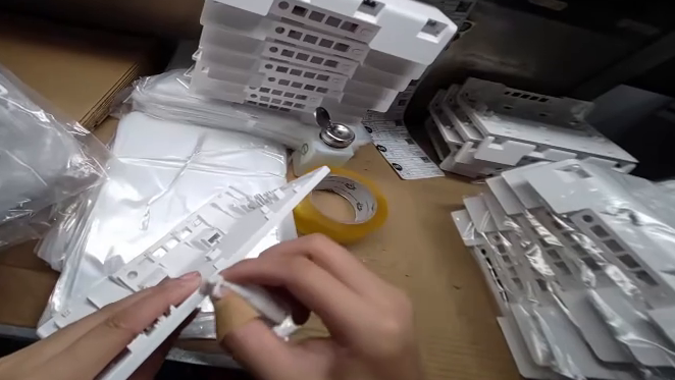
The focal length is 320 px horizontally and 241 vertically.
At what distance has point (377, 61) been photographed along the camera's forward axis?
30.4 cm

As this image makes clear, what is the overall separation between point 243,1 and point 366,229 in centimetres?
34.0

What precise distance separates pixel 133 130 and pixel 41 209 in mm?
168

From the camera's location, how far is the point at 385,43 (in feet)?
0.928

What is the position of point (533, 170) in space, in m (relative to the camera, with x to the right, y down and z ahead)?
(0.202, -0.032, 0.400)

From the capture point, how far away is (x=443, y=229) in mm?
499

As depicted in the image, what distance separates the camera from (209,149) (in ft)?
1.242

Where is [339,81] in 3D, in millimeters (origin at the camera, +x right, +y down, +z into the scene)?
(4, -165, 355)

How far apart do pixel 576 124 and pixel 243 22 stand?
0.613m

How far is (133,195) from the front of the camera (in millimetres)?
309

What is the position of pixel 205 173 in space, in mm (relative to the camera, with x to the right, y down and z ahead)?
(-156, -24, 360)

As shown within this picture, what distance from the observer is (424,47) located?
29.3cm

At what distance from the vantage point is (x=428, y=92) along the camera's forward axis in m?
0.626

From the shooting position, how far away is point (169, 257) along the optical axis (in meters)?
0.289

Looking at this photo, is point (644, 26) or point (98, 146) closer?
point (98, 146)

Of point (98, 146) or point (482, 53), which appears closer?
point (98, 146)

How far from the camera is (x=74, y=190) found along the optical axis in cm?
24.6

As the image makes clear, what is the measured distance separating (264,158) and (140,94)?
0.660ft

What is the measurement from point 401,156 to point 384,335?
452mm

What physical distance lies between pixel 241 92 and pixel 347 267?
303mm
